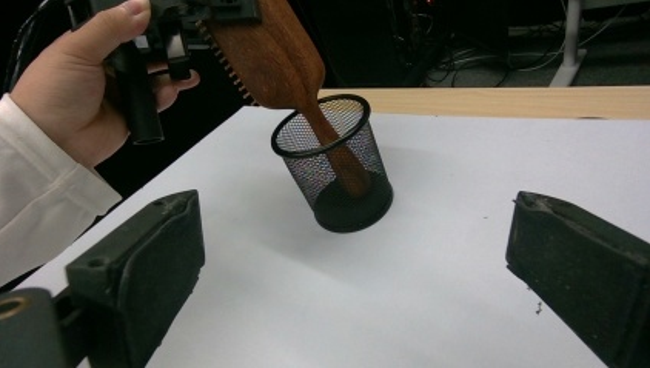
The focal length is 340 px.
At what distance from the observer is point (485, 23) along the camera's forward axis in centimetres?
157.3

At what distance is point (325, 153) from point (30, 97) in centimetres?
19.7

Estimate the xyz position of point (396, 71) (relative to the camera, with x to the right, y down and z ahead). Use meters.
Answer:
(0.339, -0.533, 1.580)

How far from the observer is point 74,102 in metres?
0.22

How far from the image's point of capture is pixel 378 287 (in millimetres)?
260

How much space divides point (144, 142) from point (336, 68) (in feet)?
4.86

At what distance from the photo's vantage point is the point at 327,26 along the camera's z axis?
1.52 m

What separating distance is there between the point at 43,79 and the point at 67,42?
0.03 metres

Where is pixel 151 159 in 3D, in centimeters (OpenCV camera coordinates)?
(-51.1, -7.3, 98.2)

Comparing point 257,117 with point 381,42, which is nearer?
point 257,117

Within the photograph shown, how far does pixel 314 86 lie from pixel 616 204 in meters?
0.25

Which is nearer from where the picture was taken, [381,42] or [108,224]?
[108,224]

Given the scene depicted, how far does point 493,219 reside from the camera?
0.876 feet

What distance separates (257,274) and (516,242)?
26.5 cm

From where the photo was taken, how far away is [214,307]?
30.4 centimetres

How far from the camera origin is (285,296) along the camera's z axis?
0.28 meters

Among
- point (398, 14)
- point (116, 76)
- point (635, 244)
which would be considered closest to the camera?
point (635, 244)

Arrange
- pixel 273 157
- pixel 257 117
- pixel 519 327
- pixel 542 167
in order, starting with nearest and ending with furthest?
pixel 519 327 → pixel 542 167 → pixel 273 157 → pixel 257 117

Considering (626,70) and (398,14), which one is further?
(398,14)

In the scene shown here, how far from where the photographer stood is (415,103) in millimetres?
480

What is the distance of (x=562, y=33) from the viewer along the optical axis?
5.512ft

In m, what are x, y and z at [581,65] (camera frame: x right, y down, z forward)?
(1.125, -0.521, 1.457)

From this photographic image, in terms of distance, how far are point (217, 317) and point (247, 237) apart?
90mm
